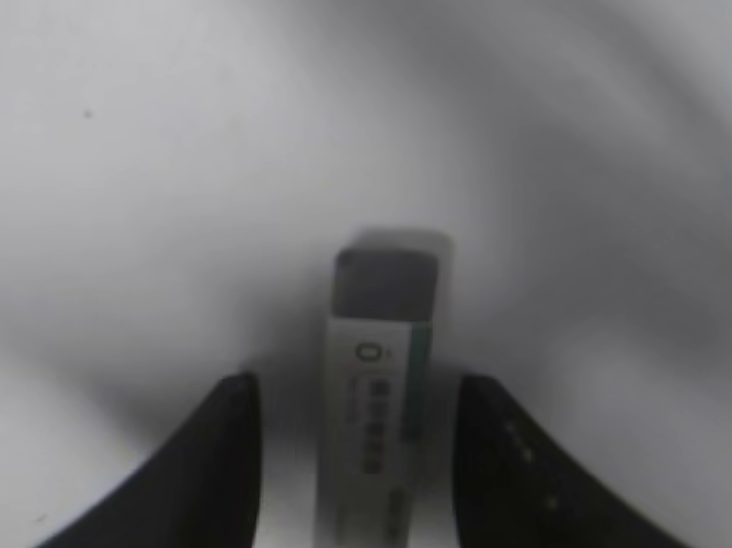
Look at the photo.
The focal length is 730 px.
Operator: Can you estimate how far the point at x=89, y=65 is from the white eraser @ x=374, y=415?
Robot: 6.6 centimeters
Operator: dist the point at x=470, y=433 to the point at x=491, y=34?
Robot: 5.7 centimeters
Operator: Say whether the point at x=491, y=34 is located less than 18 centimeters from the camera that shot this.
Robot: Yes
Operator: Is the white eraser @ x=374, y=415 more distant from the camera than 7 centimeters?
Robot: Yes
Operator: Taking 5 centimeters as the threshold, is the point at x=33, y=225 beyond it from the camera?
Robot: Yes
Operator: Please report the distance between the lens and the point at x=612, y=239.
Robot: 11.2 centimeters
Operator: Can you tell how far the point at x=279, y=88 is from the camera?
Robot: 10.0 centimeters
Operator: what depth is the point at x=470, y=433 at
Robot: 10.9 centimeters
